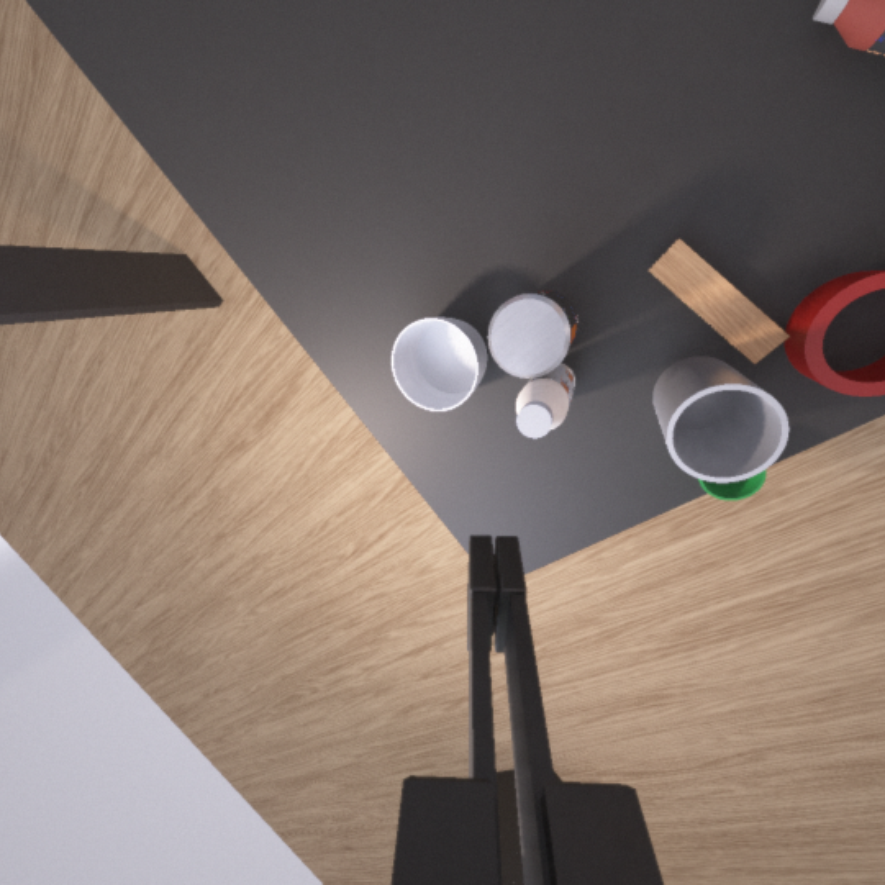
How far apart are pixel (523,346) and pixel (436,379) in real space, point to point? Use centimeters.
17.4
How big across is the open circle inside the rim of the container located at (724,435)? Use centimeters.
7.4
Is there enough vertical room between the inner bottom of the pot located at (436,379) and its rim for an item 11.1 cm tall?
nope
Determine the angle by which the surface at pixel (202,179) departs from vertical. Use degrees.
90
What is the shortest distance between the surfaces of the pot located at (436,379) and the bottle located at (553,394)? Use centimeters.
5.3
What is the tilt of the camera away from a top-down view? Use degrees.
30
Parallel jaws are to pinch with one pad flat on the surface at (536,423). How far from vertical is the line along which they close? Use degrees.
0
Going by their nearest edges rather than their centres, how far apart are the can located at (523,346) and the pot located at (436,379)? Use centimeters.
2.9
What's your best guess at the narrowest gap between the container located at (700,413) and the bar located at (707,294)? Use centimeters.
1.5
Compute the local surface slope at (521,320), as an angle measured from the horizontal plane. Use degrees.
0
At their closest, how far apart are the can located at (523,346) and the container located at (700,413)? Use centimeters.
9.8
